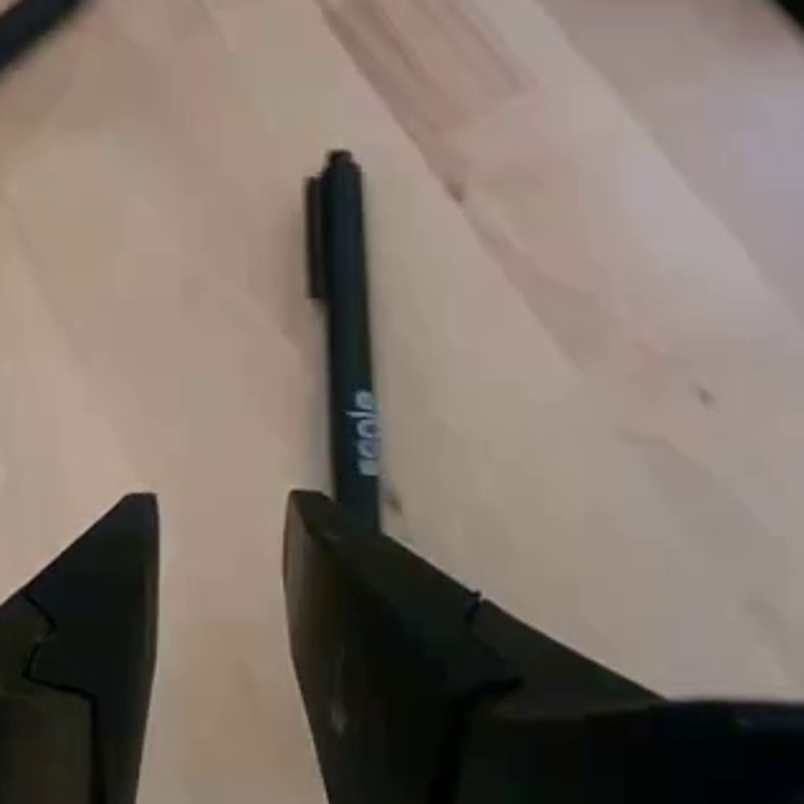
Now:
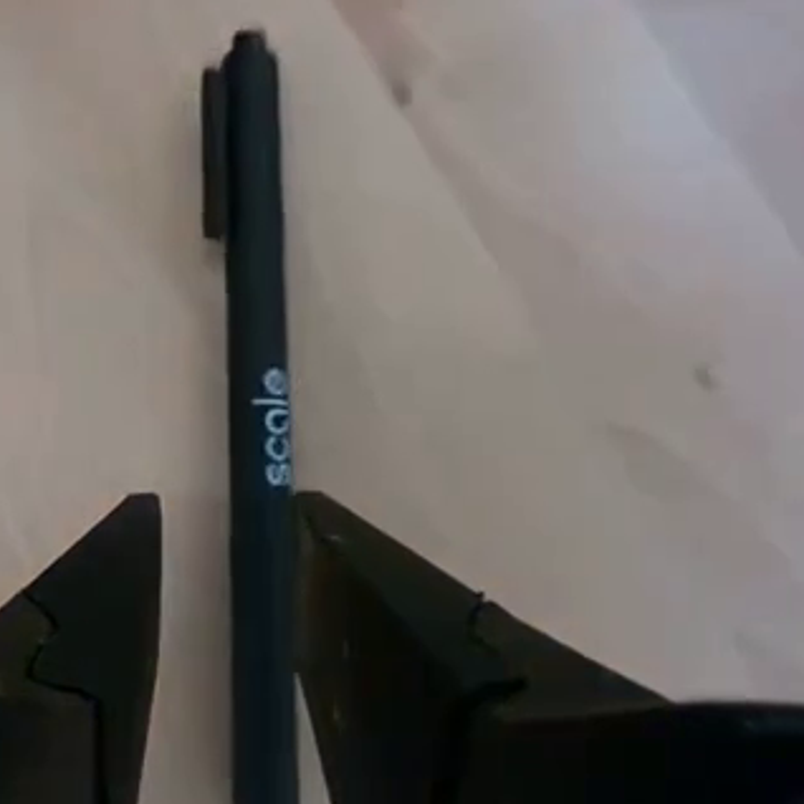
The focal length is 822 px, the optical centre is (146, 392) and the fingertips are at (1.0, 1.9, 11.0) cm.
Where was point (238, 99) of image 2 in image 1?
[331, 198]
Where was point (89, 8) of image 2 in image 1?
[220, 142]
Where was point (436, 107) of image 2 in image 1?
[485, 203]
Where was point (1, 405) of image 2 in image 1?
[159, 427]
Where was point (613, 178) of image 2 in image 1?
[630, 251]
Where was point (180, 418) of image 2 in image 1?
[295, 435]
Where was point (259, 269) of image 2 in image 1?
[348, 314]
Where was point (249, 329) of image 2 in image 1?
[342, 359]
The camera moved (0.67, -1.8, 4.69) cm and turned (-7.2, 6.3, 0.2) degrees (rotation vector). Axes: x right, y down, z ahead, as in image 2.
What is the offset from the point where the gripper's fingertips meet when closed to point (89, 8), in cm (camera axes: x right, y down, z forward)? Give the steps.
Same point in image 1: (220, 142)
Lens distortion: small
With the camera's turn undone = (220, 142) rotated by (7.2, -6.3, -0.2) degrees = (130, 25)
Shift in x = 130 − 89 = 41 px
Pixels from centre = 130 − 146 = -16 px
Depth = (focal length × move right − pixels from centre × move ahead) / shift = (822 × 0.67 − (-16) × 4.69) / 41 = (550.74 − (-75.04)) / 41 = 625.78 / 41 = 15.3 cm
Right of the camera = (x − centre x) × depth / focal length = (89 − 146) × 15.3 / 822 = -1.1 cm
Down from the camera = (y − centre y) × depth / focal length = (8 − 392) × 15.3 / 822 = -7.1 cm
From the fingertips = (right, down, depth) − fingertips = (-1.1, -7.1, 15.3) − (1.0, 1.9, 11.0) = (-2.1, -9.0, 4.3) cm
Between the fingers? no
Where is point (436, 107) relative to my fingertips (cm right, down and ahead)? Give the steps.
Same point in image 1: (485, 203)
Lens distortion: small
With the camera's turn undone = (485, 203) rotated by (7.2, -6.3, -0.2) degrees = (393, 99)
Shift in x = 393 − 436 = -43 px
Pixels from centre = 393 − 146 = 247 px
Depth = (focal length × move right − pixels from centre × move ahead) / shift = (822 × 0.67 − 247 × 4.69) / (-43) = (550.74 − 1158.43) / (-43) = -607.69 / (-43) = 14.1 cm
Right of the camera = (x − centre x) × depth / focal length = (436 − 146) × 14.1 / 822 = 5.0 cm
Down from the camera = (y − centre y) × depth / focal length = (107 − 392) × 14.1 / 822 = -4.9 cm
From the fingertips = (right, down, depth) − fingertips = (5.0, -4.9, 14.1) − (1.0, 1.9, 11.0) = (4.0, -6.8, 3.1) cm
Between the fingers? no
